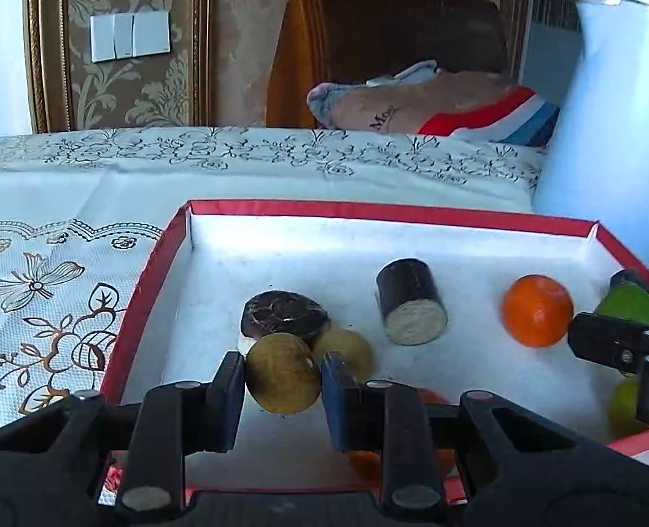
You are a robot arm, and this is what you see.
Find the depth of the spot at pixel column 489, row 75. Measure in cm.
It's about 174.2 centimeters away.
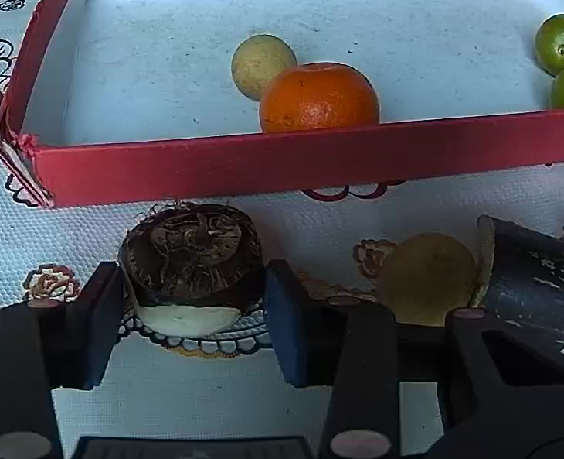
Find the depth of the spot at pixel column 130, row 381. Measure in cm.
It's about 15.1 centimeters away.
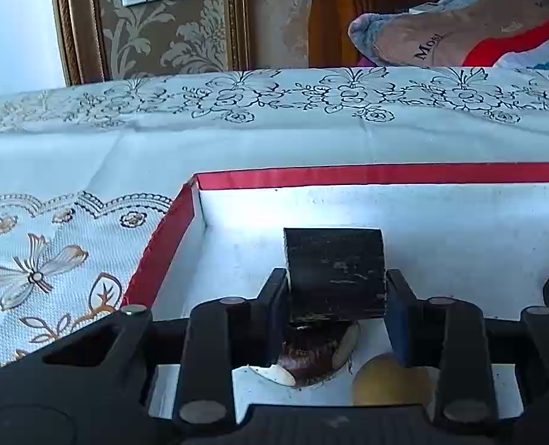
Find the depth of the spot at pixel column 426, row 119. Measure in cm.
It's about 36.4 centimeters away.
